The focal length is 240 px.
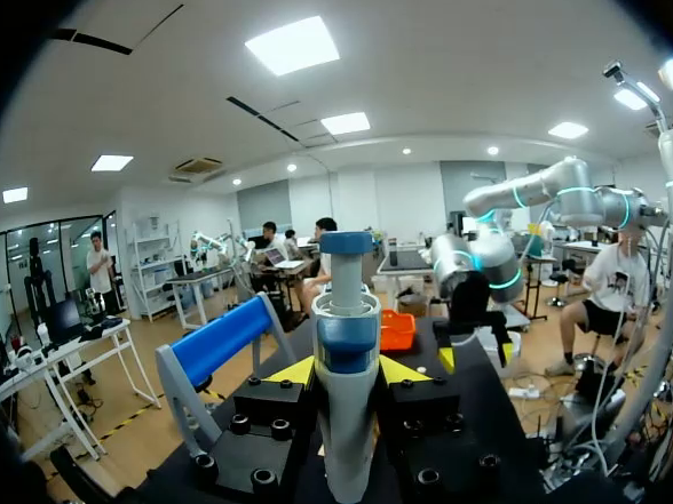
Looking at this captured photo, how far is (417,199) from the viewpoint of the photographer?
5.278 m

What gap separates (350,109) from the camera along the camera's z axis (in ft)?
8.785

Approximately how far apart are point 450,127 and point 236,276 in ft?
12.741

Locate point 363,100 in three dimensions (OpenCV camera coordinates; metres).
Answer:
(0.297, -1.801, 2.450)

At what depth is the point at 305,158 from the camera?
14.189ft

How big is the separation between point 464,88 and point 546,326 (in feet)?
9.150

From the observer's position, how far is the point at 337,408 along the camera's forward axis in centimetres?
7.8

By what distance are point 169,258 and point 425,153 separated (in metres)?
5.654

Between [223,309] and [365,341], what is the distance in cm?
430.2

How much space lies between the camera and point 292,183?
5915 millimetres

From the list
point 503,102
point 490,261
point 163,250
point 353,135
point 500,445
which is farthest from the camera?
point 163,250

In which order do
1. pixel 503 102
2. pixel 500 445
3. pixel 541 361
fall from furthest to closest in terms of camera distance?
pixel 503 102
pixel 541 361
pixel 500 445

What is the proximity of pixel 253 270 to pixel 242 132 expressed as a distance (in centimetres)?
192.9

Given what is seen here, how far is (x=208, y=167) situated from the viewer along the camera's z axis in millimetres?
3900

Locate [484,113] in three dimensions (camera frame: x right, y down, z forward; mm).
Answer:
(2029, -1988, 2529)

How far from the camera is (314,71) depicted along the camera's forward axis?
1782 millimetres

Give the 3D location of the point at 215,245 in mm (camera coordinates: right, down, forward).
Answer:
(-1487, -102, 2740)

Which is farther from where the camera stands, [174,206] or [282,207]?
[282,207]

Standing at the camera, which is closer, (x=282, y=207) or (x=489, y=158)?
(x=489, y=158)

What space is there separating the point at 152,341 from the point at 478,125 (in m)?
5.759

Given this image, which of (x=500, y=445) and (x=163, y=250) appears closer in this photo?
(x=500, y=445)

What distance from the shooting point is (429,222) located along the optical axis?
5.286 meters

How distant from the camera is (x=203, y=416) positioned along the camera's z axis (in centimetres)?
24.4
